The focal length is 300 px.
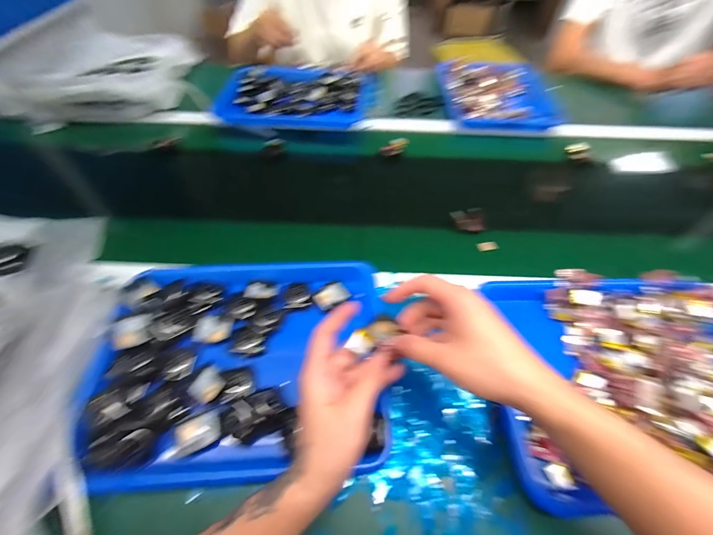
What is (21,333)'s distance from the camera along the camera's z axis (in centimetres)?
28.7

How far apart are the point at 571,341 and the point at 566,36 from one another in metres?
0.971

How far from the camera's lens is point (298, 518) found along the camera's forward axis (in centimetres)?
22.9

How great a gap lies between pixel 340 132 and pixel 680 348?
63.6 centimetres

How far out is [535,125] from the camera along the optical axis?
661 millimetres

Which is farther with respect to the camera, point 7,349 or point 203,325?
point 203,325

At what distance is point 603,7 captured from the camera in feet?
2.675

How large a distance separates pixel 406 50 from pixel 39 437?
3.739 ft

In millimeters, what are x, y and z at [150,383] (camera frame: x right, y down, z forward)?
(-235, 132, 346)

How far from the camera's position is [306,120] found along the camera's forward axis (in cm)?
65.0

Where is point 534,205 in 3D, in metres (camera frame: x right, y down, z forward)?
(0.746, -0.259, 1.271)

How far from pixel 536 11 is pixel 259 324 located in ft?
9.315

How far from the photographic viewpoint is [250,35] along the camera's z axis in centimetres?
74.0

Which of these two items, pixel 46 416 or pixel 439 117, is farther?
pixel 439 117

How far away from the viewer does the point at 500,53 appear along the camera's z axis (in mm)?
2094

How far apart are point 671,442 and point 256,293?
48.3 cm

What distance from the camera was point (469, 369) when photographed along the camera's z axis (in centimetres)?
23.3

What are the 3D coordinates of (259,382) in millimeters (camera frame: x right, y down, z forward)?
(-115, 135, 358)

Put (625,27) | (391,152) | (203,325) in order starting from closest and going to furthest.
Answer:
(203,325) < (391,152) < (625,27)

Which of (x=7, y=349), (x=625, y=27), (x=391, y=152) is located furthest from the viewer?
(x=625, y=27)

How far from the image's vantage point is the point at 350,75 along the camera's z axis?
74.2 cm

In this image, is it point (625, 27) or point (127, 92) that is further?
point (625, 27)

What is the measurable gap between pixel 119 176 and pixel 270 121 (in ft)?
1.553
